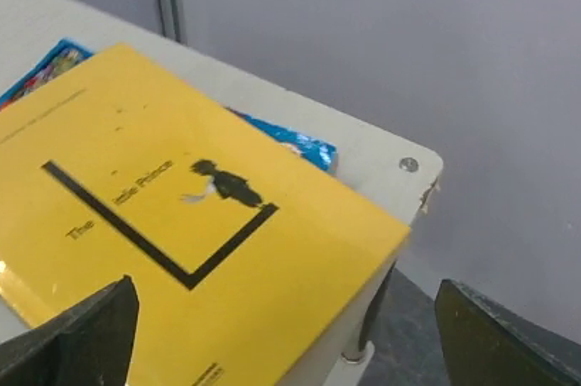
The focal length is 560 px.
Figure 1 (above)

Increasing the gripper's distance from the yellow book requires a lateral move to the right.
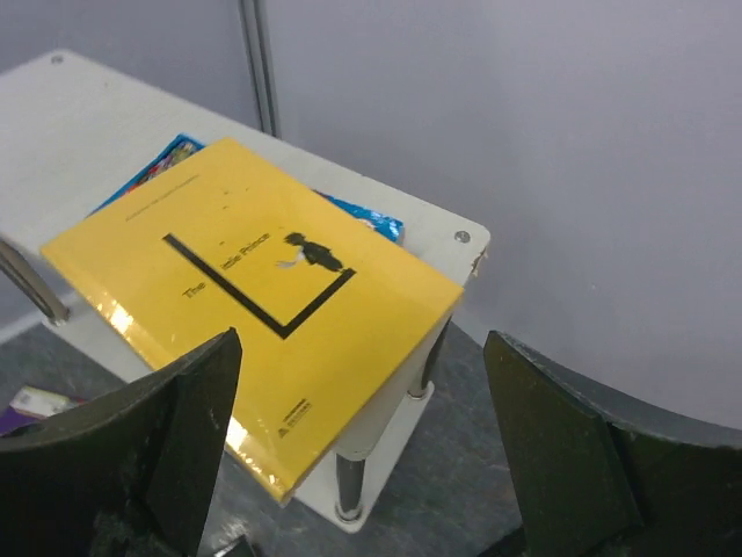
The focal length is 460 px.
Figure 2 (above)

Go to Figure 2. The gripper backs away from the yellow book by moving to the right.
